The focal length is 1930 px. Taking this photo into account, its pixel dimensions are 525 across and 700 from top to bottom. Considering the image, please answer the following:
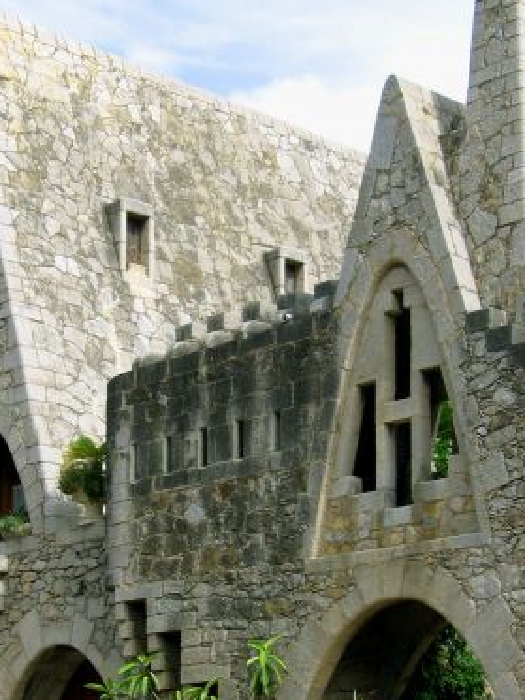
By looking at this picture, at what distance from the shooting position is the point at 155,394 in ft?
62.7

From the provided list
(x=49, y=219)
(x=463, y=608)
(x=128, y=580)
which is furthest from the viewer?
(x=49, y=219)

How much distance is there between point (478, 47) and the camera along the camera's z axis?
17.4 m

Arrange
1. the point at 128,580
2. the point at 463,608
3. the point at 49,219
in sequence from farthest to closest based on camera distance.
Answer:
the point at 49,219 > the point at 128,580 > the point at 463,608

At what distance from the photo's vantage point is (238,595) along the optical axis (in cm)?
1785

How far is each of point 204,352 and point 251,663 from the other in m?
3.15

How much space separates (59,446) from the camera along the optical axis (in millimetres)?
21217

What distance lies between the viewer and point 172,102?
85.0 ft

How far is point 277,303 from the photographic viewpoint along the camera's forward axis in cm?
1874

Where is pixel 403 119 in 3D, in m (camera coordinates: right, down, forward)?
(1.25, -2.04, 17.22)

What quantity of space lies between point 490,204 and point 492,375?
5.73 ft

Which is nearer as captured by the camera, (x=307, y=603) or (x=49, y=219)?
(x=307, y=603)

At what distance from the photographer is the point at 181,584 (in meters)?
18.4

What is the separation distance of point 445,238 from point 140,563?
188 inches

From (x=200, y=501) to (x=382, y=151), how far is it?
377cm

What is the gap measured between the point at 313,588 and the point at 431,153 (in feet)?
13.1

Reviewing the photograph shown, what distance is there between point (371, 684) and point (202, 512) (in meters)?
2.28

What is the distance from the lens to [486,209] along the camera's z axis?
55.1 feet

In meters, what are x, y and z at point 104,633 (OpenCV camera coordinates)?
(-1.63, 2.93, 19.87)

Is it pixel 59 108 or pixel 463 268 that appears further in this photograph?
pixel 59 108

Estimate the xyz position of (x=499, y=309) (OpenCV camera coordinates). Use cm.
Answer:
(196, -33, 1610)

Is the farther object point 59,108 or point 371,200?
point 59,108

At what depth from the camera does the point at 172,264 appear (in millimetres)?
24271
